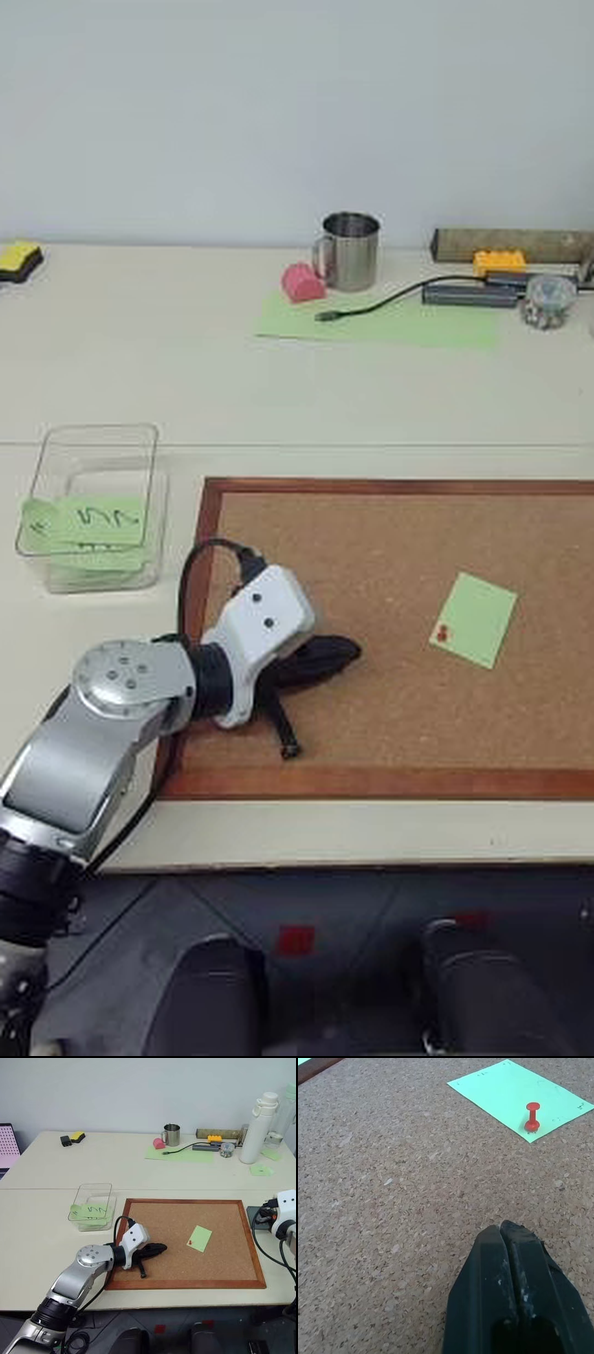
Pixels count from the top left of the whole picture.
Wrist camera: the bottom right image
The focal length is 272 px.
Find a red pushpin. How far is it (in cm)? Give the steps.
Pixel: (532, 1116)
Opposite edges: (531, 1102), (531, 1132)
Apparent size = 1132 − 1102 = 30 px
True size ≈ 1.5 cm
Depth = focal length × true size / apparent size = 272 × 1.5 / 30 = 13.6 cm
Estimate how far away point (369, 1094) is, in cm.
17.0
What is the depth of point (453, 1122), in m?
0.151
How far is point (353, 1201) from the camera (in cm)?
11.9
